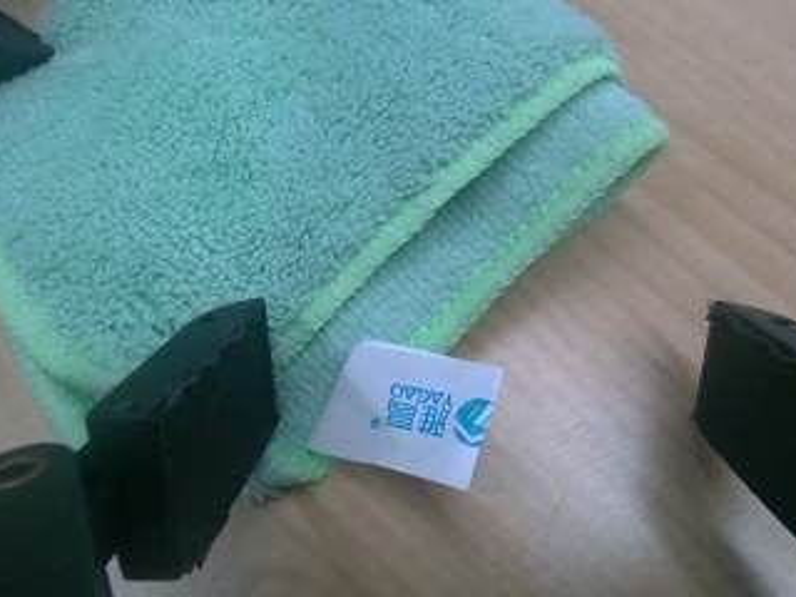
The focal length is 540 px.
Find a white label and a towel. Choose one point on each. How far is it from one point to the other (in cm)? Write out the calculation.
White label: pixel (406, 419), depth ~ 8.9 cm
Towel: pixel (332, 157), depth ~ 9.3 cm
Gap across the image ~ 4.6 cm
Depth gap = 9.3 - 8.9 = 0.4 cm
Total distance = sqrt(gap across the image**2 + depth gap**2) = sqrt(4.6**2 + 0.4**2) = 4.6 cm
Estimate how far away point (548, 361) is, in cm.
10.6
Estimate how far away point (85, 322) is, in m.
0.089
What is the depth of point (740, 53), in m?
0.143
